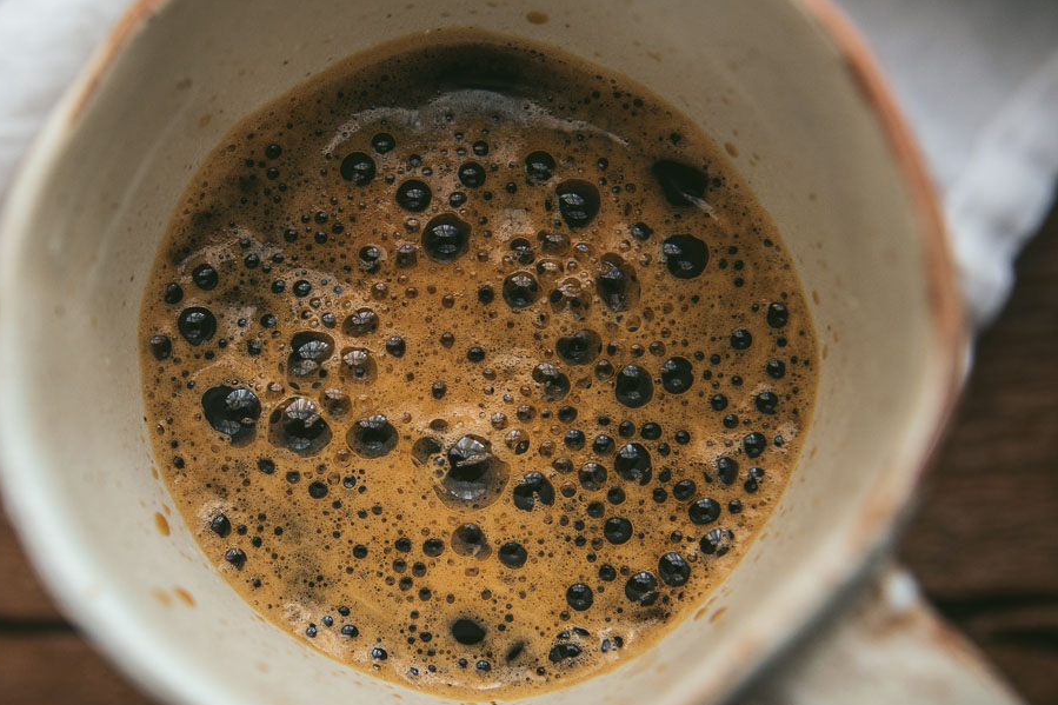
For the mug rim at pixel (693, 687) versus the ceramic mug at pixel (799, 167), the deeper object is the ceramic mug.
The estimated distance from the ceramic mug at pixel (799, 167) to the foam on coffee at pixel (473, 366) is 44 millimetres.
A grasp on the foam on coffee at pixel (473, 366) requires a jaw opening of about 72 millimetres.
